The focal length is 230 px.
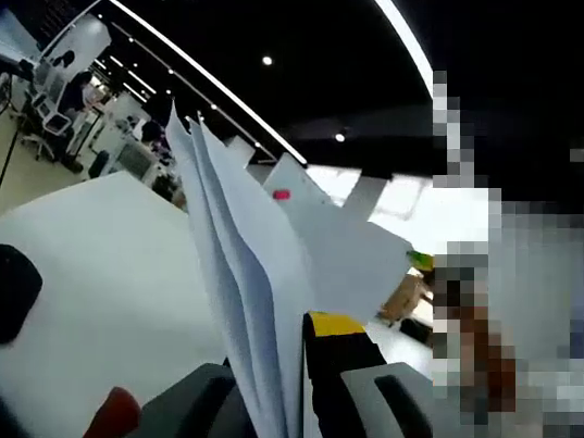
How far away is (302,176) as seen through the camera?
1481mm

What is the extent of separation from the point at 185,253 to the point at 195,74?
4.872 metres

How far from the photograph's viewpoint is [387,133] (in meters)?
2.797

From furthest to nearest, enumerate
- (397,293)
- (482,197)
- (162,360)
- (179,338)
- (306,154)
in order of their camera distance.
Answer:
(306,154), (482,197), (397,293), (179,338), (162,360)

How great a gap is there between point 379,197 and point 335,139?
1.193m

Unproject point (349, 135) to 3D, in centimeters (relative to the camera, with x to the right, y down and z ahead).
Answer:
(89.6, -129.6, 332.5)

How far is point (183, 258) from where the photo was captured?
0.480 metres

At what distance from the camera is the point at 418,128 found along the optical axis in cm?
239.1

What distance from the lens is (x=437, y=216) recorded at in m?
2.472

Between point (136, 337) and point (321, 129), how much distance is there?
3821mm

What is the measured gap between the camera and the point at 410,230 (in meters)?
2.677

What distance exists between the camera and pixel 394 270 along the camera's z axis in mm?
305

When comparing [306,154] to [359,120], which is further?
[306,154]

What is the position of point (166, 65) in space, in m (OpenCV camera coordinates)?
(-2.879, -3.398, 3.744)

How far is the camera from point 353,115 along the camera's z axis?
9.400 feet

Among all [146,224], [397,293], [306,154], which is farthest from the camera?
[306,154]

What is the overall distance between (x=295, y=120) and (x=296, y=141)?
2.470ft

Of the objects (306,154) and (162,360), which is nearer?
(162,360)

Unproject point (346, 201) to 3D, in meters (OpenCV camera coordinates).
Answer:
(0.912, -0.288, 3.772)

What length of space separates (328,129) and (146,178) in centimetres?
277.6

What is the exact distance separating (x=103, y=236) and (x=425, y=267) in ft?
1.696

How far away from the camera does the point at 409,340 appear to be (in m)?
1.186
